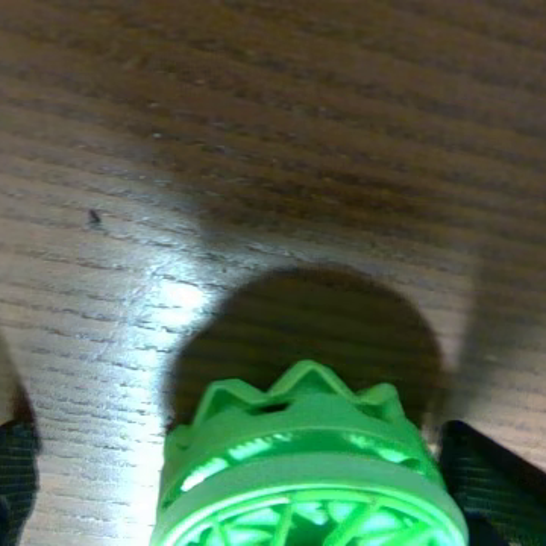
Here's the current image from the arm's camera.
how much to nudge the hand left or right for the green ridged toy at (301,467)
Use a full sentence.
The lateral offset of the green ridged toy at (301,467) from the gripper fingertips is 11 millimeters right.
